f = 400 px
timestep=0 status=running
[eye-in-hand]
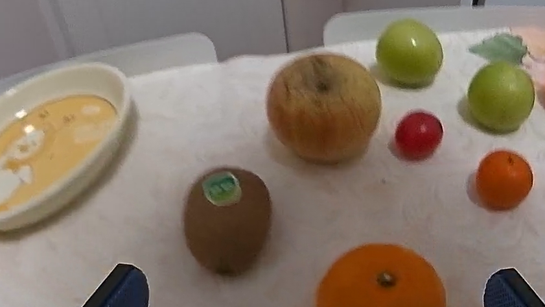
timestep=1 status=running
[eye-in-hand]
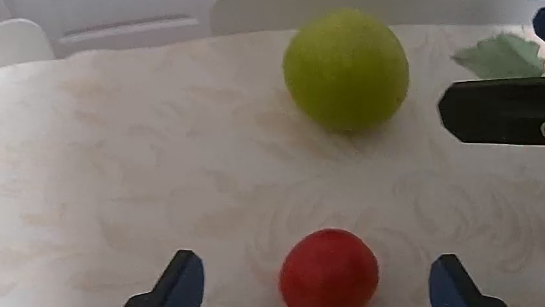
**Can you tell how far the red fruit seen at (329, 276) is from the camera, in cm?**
11.9

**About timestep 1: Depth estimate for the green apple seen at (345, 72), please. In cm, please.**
15.4

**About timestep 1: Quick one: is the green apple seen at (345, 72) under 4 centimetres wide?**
Nope

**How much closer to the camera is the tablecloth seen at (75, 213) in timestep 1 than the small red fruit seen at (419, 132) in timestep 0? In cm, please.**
10.2

